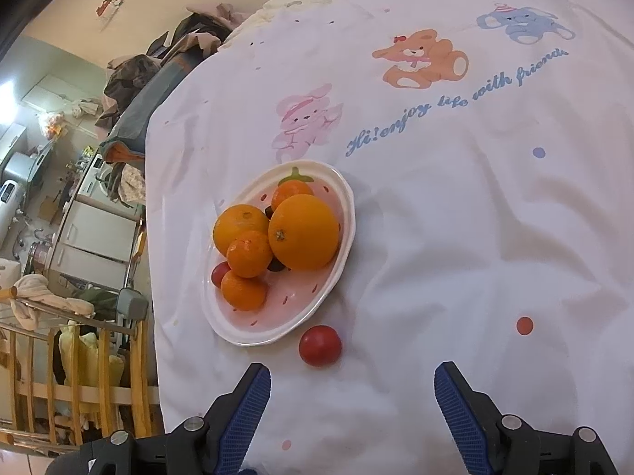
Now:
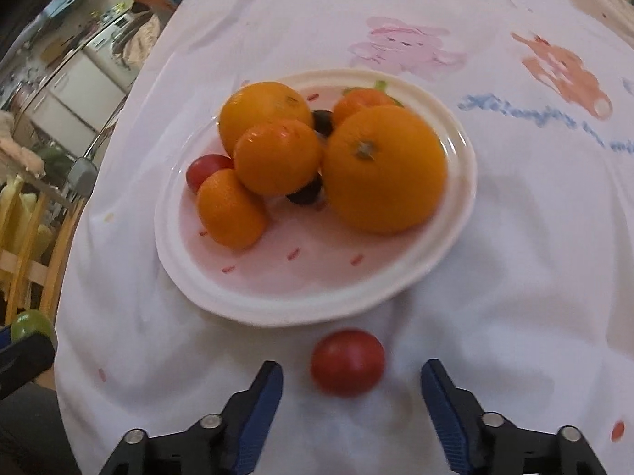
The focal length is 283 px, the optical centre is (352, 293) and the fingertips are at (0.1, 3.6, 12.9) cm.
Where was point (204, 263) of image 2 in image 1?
[240, 325]
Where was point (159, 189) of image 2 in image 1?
[200, 294]
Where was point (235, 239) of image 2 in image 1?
[249, 306]
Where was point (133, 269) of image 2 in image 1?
[202, 346]
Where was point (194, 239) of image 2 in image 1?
[231, 314]
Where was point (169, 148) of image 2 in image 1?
[194, 266]
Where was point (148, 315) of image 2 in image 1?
[219, 367]
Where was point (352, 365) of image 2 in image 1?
[318, 345]
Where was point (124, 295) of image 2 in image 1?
[201, 362]
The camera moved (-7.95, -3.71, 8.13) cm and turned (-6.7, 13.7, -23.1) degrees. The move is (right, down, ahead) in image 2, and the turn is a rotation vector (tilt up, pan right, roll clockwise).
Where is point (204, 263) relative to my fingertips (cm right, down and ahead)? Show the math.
Match in image 1: (240, 325)
Lens distortion: large, but it mostly cancels out here
Corrected for the turn = (240, 325) rotated by (6.7, -13.7, 23.1) degrees = (156, 227)
Shift in x = 156 - 204 = -48 px
Pixels from centre = 156 - 352 = -196 px
Depth = (focal length * move right - pixels from centre * move ahead) / shift = (283 * (-7.95) - (-196) * 8.13) / (-48) = (-2249.85 - (-1593.48)) / (-48) = -656.37 / (-48) = 13.7 cm
Right of the camera ~ -7.9 cm
Down from the camera ~ -1.6 cm
Offset = (right, down, depth) - fingertips = (-7.9, -1.6, 13.7) - (0.1, 3.6, 12.9) = (-8.0, -5.2, 0.8) cm
If I closed now, would that point be between the fingertips? no
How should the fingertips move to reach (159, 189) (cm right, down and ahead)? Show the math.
Match in image 1: (200, 294)
Lens distortion: too large to triangulate
Depth ~ 17.0 cm
Right of the camera ~ -14.8 cm
Down from the camera ~ -8.1 cm
Offset = (right, down, depth) - fingertips = (-14.8, -8.1, 17.0) - (0.1, 3.6, 12.9) = (-14.9, -11.7, 4.1) cm
If I closed now, would that point be between the fingertips? no
